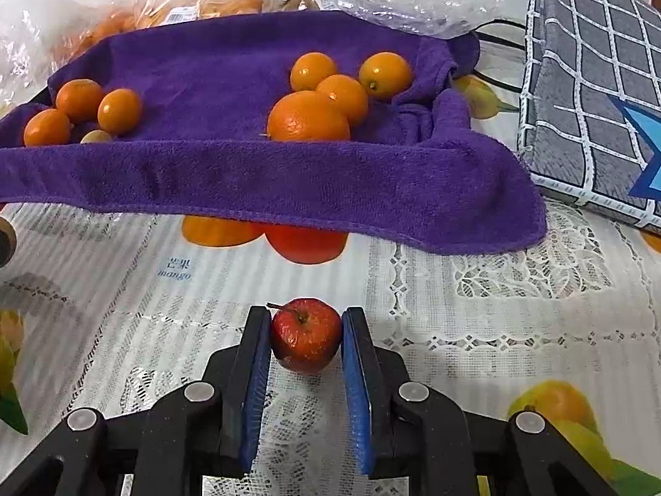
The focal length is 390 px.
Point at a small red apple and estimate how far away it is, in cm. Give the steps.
Position in the image: (303, 326)
Opposite edges: (304, 298), (308, 373)
Apparent span = √((308 − 304)² + (373 − 298)²) = 75 px
True span ≈ 2.3 cm
Distance = focal length × true span / apparent span = 390 × 2.3 / 75 = 12.0 cm
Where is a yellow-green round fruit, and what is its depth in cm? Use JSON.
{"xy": [585, 442], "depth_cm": 9.2}
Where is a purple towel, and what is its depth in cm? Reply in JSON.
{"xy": [418, 180], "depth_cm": 15.0}
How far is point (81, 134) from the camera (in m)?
0.260
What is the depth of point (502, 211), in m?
0.152
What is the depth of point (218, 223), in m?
0.188
